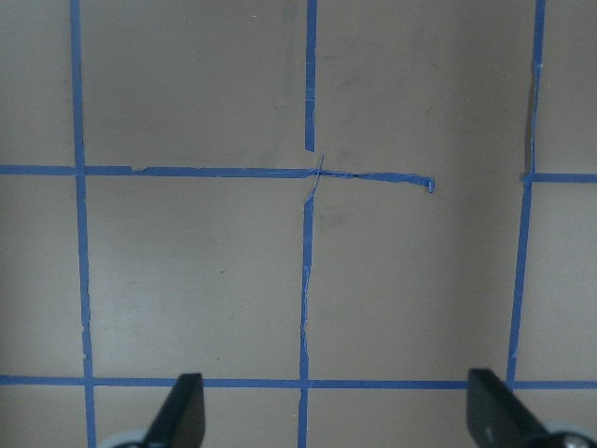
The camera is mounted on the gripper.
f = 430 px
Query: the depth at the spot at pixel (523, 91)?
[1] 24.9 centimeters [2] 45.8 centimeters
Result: [2]
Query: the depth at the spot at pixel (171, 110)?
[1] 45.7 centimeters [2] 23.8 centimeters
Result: [1]
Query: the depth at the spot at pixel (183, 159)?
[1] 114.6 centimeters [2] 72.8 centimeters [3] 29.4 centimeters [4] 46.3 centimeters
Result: [4]
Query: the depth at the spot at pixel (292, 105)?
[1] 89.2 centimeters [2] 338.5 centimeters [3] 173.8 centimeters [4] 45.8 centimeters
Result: [4]
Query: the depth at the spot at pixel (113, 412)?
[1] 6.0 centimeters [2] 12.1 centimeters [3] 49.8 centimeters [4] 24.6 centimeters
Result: [3]
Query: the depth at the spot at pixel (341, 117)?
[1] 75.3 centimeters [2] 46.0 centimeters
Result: [2]
